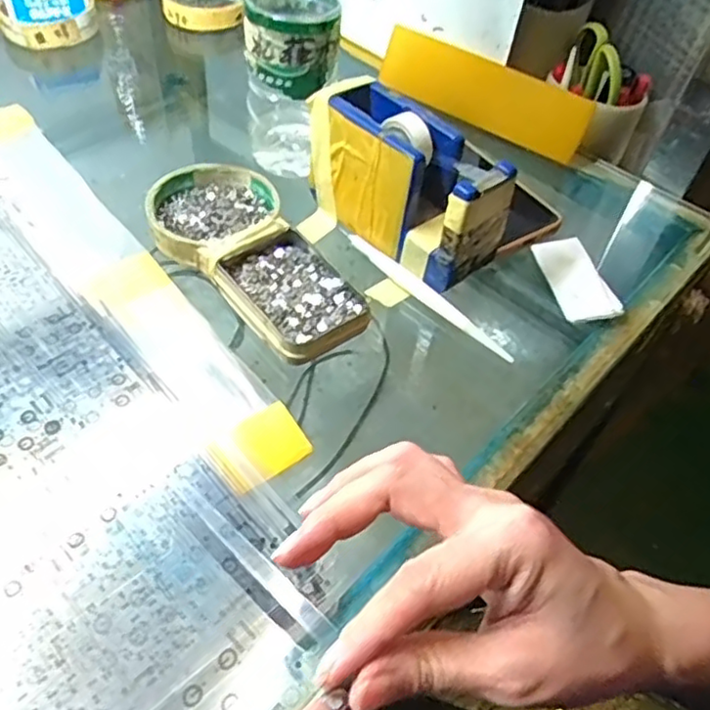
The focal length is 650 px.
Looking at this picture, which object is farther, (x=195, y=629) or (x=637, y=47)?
(x=637, y=47)

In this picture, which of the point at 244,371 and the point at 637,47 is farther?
the point at 637,47

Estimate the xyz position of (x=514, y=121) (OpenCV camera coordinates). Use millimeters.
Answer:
(130, -190, 533)

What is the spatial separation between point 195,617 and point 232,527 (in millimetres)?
41

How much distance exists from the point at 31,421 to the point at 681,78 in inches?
21.61

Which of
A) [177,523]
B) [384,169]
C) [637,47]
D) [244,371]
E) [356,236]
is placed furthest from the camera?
[637,47]

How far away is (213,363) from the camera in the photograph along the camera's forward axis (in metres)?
0.346

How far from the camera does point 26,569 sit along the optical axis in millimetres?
269

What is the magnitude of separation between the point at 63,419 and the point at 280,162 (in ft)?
0.867

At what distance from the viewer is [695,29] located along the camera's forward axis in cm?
51.6

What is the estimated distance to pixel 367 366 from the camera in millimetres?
587

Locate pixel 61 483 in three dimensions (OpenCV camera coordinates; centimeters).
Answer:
(-13.2, 5.8, 29.4)

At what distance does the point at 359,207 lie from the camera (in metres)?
0.429

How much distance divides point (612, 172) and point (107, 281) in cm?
39.6

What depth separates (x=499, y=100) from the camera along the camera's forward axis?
0.532 meters

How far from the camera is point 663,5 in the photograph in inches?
20.87

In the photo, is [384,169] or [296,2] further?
[296,2]

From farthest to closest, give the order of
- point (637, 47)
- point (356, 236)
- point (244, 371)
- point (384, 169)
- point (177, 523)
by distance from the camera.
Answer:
point (637, 47) → point (356, 236) → point (384, 169) → point (244, 371) → point (177, 523)

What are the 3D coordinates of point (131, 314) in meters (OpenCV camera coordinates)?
(-0.125, -0.023, 0.365)

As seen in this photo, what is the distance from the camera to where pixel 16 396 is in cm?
32.2

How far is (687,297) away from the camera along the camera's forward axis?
17.93 inches

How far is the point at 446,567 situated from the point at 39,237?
32.4 cm

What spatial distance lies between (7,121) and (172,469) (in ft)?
1.069
